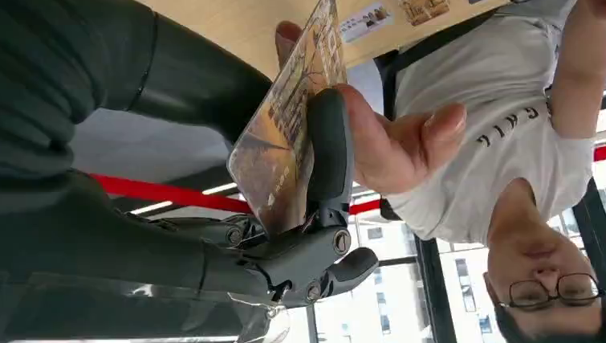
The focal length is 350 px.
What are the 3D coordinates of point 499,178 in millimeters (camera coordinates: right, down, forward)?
(394, 14, 678)

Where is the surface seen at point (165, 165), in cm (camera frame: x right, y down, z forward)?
(-139.3, -6.6, 358.1)

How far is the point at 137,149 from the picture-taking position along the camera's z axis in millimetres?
3064

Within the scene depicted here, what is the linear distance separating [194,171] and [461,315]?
3.092 m

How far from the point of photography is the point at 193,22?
46.4 centimetres

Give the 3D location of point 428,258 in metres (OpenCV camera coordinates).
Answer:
(1.231, 0.851, 3.361)

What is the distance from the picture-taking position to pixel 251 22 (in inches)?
18.89

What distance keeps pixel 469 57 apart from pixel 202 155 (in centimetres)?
303.4

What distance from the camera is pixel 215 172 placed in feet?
12.748

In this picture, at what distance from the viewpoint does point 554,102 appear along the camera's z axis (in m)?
0.669

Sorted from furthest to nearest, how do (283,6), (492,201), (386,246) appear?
(386,246), (492,201), (283,6)

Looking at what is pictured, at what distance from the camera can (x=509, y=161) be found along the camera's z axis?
0.682 meters

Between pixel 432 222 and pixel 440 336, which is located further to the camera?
pixel 440 336

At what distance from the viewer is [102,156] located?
3111 millimetres

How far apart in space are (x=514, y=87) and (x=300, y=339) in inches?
151.54

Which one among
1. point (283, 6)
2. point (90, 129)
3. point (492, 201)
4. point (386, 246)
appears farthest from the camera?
point (386, 246)

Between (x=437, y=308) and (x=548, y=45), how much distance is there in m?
3.011

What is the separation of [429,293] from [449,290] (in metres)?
0.213

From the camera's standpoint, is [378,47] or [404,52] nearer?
[378,47]

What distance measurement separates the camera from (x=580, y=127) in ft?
2.148

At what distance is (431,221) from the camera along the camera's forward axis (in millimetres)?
706

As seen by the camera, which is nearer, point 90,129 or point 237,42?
point 237,42

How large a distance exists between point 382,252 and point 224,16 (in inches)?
144.43
